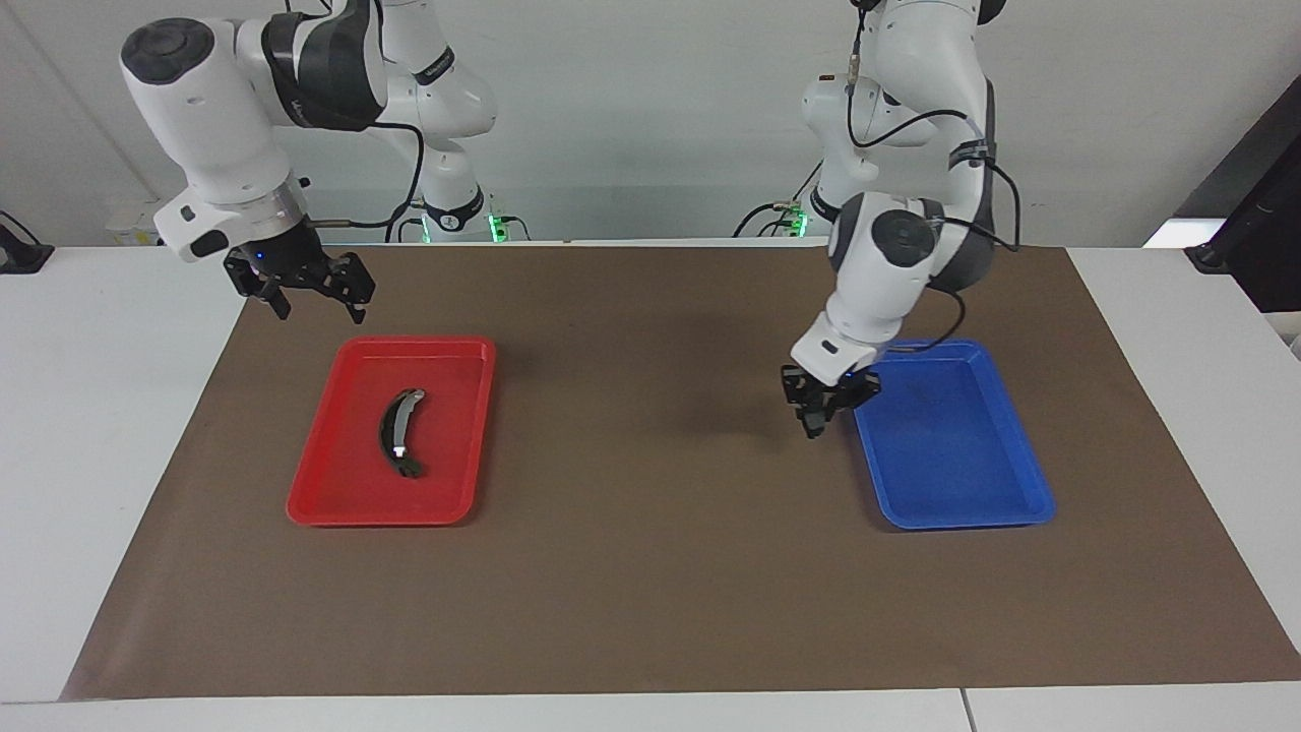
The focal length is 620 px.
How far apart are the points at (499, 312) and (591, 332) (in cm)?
17.4
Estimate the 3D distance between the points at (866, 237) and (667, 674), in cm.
58.3
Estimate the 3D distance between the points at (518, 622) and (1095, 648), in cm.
76.5
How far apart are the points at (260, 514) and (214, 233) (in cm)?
49.8
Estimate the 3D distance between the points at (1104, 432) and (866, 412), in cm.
39.7
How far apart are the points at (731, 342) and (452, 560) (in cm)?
57.6
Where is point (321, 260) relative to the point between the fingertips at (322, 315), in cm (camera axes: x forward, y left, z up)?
-8.8, -4.5, 5.3
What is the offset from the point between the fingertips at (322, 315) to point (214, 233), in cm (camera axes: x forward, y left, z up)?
-19.5, -0.2, 6.1
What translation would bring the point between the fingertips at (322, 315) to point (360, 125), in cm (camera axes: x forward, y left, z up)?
-16.2, -12.2, 17.4
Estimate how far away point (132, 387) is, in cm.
102.7
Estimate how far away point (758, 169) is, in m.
1.862
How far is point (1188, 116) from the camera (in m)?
1.774
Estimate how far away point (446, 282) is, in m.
1.180
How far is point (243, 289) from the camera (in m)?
0.720
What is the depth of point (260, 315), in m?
1.121
